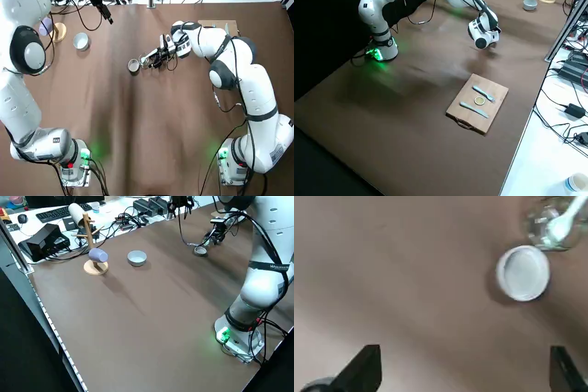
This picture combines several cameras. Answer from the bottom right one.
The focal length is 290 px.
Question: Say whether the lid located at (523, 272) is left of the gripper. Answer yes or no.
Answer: No

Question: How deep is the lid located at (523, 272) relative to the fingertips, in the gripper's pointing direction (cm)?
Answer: 29.1 centimeters

